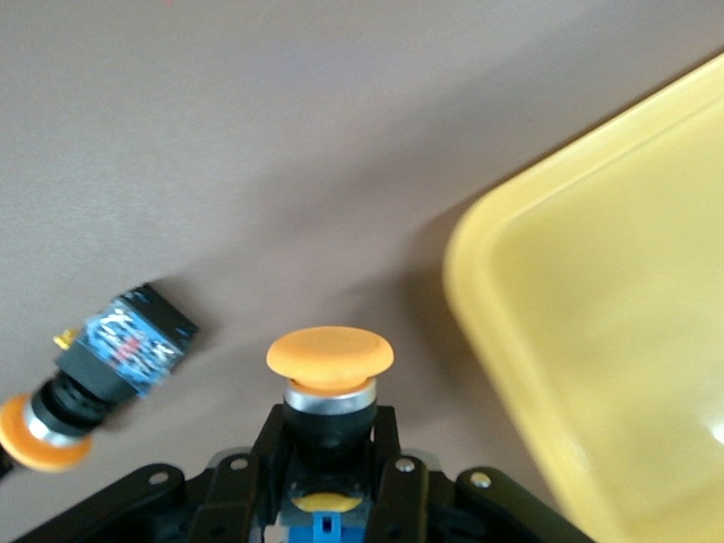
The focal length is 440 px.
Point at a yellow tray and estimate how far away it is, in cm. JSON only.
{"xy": [584, 270], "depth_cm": 21.2}
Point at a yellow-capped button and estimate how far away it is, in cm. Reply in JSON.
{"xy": [330, 361], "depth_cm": 12.5}
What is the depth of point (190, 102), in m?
0.182
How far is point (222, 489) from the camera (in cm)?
10.7
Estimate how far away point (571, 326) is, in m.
0.218
